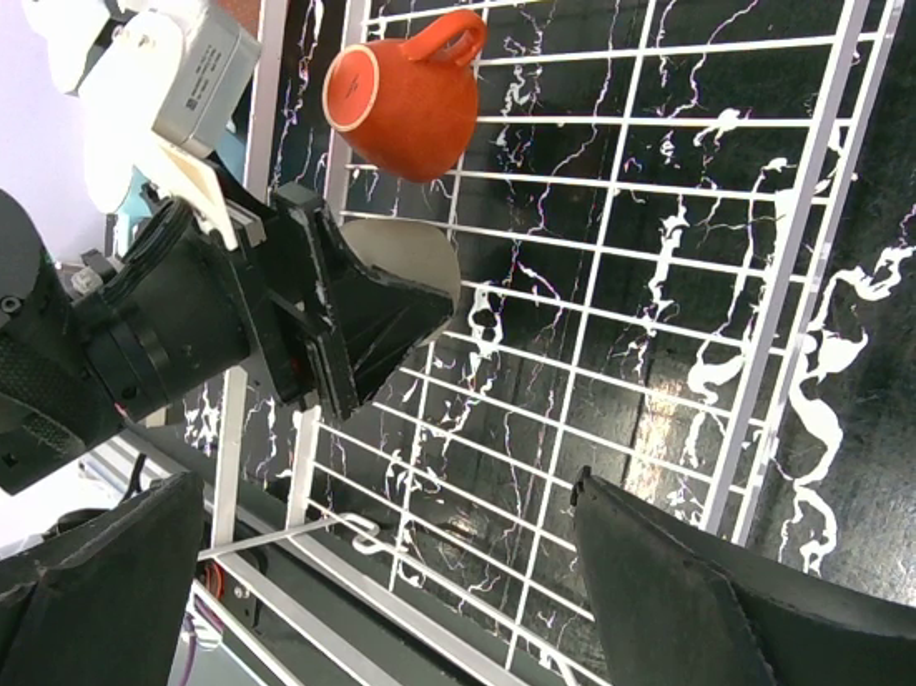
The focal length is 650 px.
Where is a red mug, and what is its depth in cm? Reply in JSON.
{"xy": [401, 98], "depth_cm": 28.9}
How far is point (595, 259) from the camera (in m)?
0.323
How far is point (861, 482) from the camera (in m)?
0.254
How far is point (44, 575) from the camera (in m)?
0.087
